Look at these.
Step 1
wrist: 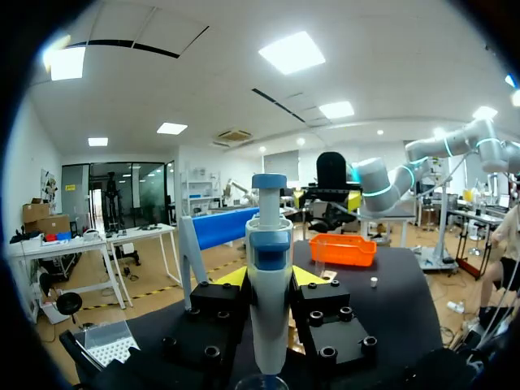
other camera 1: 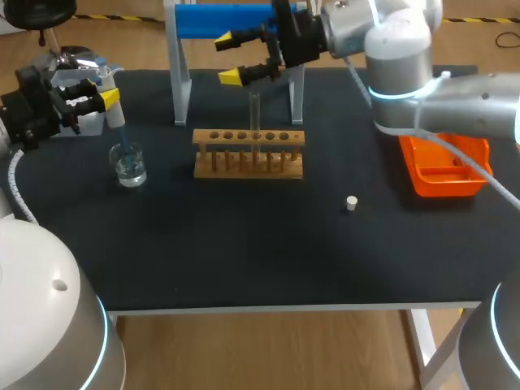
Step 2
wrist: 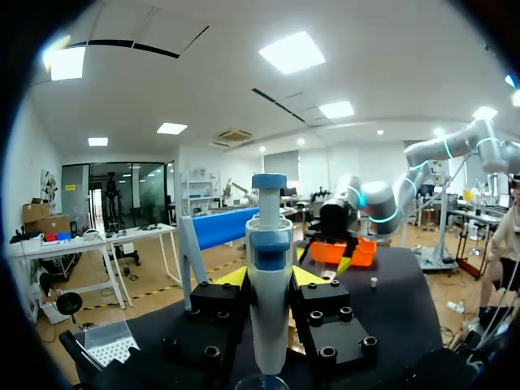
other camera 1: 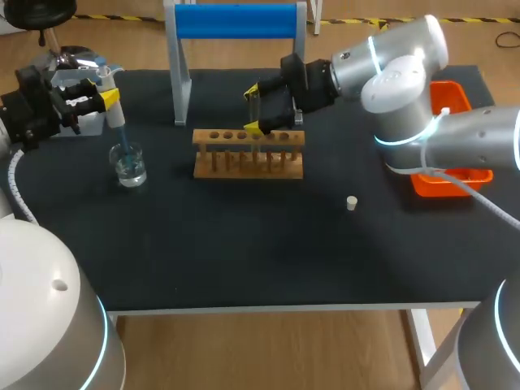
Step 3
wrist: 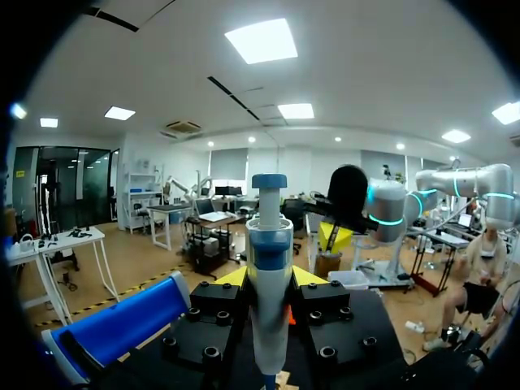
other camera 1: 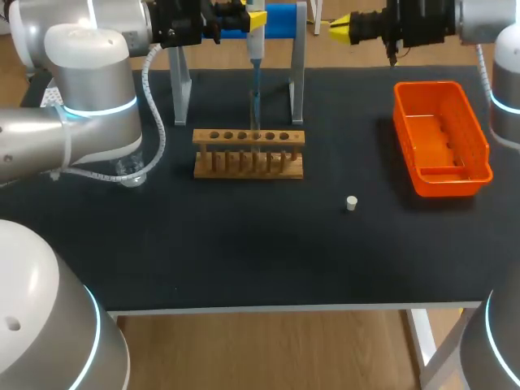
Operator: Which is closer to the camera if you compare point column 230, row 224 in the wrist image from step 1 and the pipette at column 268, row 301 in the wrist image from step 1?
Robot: The pipette at column 268, row 301 in the wrist image from step 1
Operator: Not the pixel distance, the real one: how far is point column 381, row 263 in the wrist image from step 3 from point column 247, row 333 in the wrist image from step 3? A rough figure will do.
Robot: ~259 cm
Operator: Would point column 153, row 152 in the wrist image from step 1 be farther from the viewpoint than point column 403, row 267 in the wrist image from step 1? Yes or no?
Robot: Yes
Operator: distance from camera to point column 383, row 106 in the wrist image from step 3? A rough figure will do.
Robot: ~203 cm
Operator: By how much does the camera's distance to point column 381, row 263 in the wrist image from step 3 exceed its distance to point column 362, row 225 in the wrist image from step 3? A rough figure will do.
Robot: ~190 cm
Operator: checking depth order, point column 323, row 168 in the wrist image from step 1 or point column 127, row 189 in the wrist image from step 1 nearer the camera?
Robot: Point column 323, row 168 in the wrist image from step 1
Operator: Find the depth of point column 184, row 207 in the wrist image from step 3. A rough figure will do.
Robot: ~307 cm
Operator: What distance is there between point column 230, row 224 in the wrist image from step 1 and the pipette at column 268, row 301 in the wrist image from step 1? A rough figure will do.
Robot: ~32 cm
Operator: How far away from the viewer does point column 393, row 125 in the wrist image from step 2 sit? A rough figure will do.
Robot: ~299 cm
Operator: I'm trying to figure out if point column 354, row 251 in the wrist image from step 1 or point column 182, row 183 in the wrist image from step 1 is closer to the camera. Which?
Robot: Point column 354, row 251 in the wrist image from step 1
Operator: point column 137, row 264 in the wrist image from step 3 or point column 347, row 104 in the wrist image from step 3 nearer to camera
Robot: Point column 137, row 264 in the wrist image from step 3
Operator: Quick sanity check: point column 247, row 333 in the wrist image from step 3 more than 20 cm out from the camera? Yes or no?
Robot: Yes
